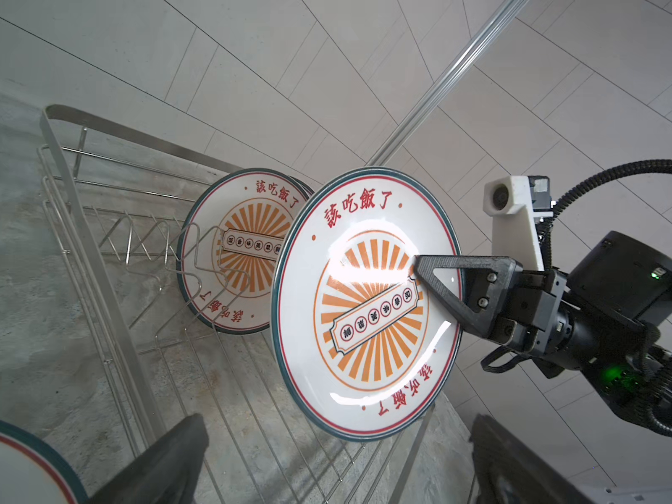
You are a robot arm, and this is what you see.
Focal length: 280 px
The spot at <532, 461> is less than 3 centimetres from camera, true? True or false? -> false
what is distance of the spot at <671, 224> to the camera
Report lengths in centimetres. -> 55.6 centimetres.
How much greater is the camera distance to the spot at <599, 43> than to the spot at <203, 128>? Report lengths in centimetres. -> About 8.5 centimetres further away.
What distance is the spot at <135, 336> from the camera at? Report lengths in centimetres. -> The spot at <135, 336> sits about 27.3 centimetres away.
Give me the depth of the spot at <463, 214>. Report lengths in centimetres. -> The spot at <463, 214> sits about 75.7 centimetres away.
